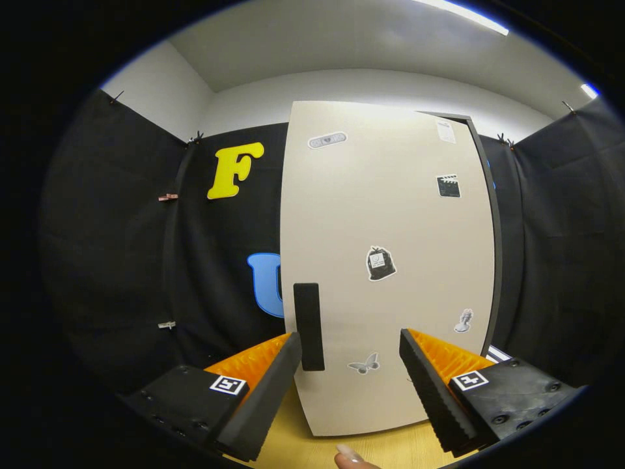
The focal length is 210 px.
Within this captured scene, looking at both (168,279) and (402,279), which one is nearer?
(402,279)

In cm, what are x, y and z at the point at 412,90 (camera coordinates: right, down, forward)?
(50.1, -94.8, 83.1)

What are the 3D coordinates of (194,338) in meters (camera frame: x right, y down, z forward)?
(-0.555, 0.508, 0.737)

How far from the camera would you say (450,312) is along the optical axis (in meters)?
0.241

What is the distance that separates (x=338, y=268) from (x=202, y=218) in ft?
2.646

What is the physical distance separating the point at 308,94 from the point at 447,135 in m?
0.950

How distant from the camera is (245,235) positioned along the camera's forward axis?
2.667ft

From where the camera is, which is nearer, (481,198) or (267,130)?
(481,198)

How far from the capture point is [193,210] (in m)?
0.864

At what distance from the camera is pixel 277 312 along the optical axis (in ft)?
2.452

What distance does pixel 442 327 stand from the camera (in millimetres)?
238

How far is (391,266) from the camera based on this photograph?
24.8 centimetres

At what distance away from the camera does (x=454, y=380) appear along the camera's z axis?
54mm

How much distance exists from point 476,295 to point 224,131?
1229 millimetres

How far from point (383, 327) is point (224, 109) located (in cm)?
137.3

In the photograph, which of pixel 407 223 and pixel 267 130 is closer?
pixel 407 223

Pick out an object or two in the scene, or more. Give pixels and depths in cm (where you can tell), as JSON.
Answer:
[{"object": "desk", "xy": [370, 449]}, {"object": "cabinet", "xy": [383, 260], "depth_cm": 24.9}, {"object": "black handle", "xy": [308, 326]}]

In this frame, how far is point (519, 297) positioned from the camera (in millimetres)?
601
